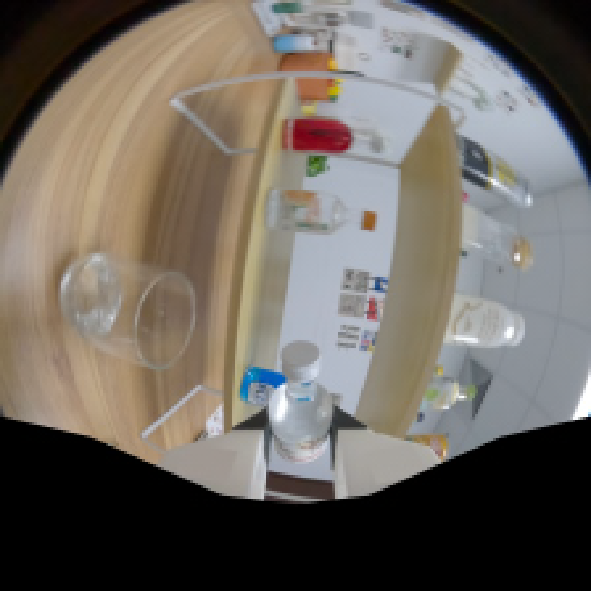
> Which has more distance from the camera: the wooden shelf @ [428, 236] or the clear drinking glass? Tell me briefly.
The wooden shelf, by depth.
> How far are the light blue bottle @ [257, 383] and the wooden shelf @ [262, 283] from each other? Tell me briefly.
Around 98 millimeters.
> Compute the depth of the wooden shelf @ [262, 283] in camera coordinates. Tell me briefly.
Somewhere near 227 millimeters.
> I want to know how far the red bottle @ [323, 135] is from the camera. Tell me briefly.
176 millimeters from the camera.
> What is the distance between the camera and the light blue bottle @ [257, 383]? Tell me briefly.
Roughly 207 millimeters from the viewpoint.
